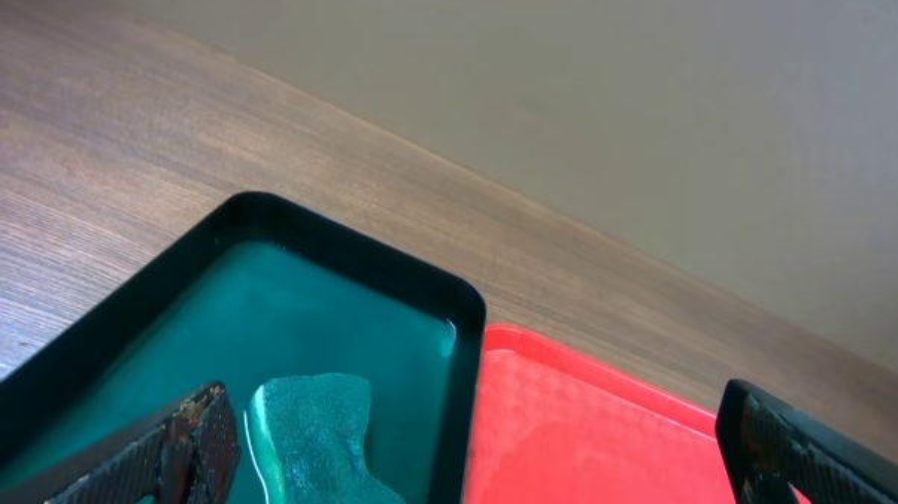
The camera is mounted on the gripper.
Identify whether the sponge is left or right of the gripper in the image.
left
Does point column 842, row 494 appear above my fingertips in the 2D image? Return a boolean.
false
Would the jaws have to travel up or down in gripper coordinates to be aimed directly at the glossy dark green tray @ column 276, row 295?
down
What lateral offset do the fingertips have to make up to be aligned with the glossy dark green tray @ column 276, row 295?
left 13.0 cm
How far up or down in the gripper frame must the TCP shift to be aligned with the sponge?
down 10.5 cm
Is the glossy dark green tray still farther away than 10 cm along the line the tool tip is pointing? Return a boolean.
true
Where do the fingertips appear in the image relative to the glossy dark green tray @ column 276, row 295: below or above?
below
